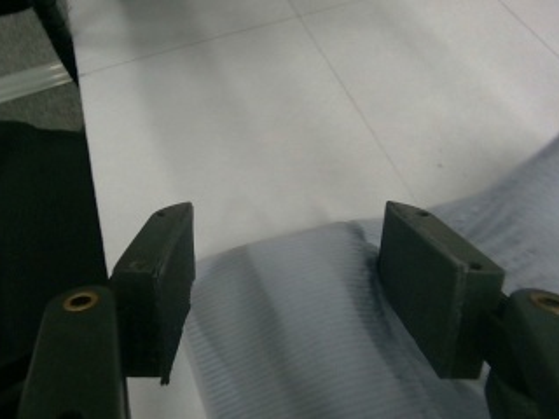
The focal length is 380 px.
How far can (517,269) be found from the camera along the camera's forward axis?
10.5 cm

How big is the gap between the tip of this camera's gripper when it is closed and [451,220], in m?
0.050

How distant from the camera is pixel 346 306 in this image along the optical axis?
0.313 ft

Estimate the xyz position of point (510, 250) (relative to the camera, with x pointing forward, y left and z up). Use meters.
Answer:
(0.108, -0.063, -0.011)

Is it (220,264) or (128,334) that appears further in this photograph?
(220,264)

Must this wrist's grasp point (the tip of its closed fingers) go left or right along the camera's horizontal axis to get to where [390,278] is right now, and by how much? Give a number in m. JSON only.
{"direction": "right", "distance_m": 0.026}

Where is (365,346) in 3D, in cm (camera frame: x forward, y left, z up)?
(8.9, -2.0, -3.2)

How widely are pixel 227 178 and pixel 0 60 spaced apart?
1345mm

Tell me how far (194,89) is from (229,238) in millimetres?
72

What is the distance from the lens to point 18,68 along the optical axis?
3.548ft

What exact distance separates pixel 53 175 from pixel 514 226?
230 mm

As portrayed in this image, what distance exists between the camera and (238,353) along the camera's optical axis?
0.099 meters

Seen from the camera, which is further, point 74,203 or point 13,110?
point 13,110

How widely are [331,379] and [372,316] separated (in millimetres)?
18

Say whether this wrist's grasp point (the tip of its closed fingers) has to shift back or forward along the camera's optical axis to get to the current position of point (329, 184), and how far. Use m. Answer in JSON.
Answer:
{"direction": "forward", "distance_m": 0.029}

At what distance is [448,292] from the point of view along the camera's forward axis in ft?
0.230

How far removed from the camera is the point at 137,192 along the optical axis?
0.140m

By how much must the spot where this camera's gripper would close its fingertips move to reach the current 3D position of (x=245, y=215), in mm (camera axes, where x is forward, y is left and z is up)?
(23, 13, 4)

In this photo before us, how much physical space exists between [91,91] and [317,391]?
0.497 ft

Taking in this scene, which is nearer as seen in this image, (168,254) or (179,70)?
(168,254)

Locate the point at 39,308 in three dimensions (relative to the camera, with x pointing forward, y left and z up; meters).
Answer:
(0.190, 0.126, -0.052)

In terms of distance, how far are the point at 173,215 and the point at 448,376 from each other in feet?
0.217

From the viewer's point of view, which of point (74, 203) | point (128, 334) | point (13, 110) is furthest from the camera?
point (13, 110)

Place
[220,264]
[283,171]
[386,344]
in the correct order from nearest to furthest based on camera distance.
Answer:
[386,344], [220,264], [283,171]

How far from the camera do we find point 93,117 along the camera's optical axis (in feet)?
0.510

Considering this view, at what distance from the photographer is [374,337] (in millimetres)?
90

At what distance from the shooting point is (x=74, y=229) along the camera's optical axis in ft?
0.669
